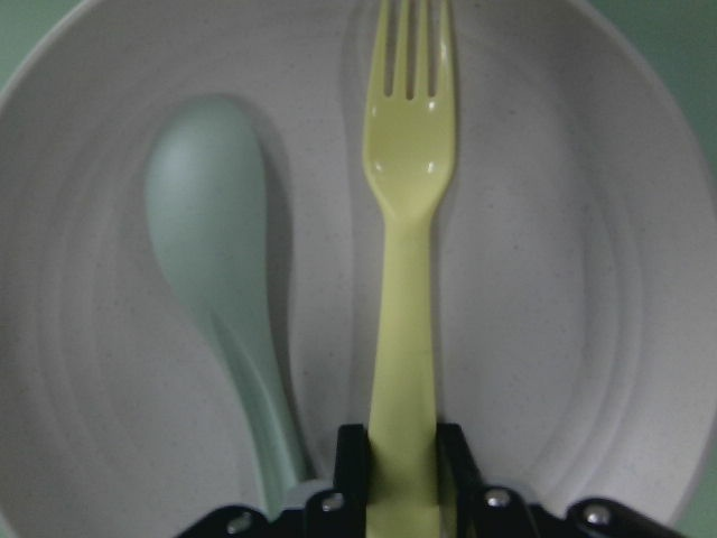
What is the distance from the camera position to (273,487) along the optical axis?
6.00 inches

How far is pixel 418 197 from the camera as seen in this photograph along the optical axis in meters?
0.146

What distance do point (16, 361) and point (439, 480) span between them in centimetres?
12.3

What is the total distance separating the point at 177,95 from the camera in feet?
0.469

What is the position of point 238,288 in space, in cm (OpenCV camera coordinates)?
(-3.5, 0.5, 15.0)

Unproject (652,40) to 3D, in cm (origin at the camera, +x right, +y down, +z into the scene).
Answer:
(8.5, -6.7, 15.0)

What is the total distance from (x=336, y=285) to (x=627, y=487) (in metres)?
0.096

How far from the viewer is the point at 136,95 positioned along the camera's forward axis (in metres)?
0.140

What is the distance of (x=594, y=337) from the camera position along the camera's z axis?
0.150 meters

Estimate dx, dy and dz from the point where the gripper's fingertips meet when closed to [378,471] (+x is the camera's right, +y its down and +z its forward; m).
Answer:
(-0.007, -0.003, -0.017)

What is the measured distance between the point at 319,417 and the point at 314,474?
0.057 ft

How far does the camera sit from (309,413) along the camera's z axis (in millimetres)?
152

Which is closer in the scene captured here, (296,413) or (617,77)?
(617,77)

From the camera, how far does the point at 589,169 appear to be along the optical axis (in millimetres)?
145

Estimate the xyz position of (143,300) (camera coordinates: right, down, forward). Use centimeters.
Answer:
(-6.2, 0.9, 15.0)

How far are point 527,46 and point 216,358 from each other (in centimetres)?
12.2

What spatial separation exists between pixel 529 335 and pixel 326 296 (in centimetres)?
6.0

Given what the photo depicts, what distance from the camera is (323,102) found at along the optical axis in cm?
14.6

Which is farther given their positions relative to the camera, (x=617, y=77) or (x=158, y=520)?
(x=158, y=520)

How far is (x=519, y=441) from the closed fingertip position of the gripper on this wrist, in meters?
0.036

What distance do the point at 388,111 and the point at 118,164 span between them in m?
0.077

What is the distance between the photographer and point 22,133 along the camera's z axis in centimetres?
13.1

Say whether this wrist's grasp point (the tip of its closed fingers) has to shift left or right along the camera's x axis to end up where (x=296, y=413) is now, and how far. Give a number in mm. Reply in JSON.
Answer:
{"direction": "left", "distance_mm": 31}
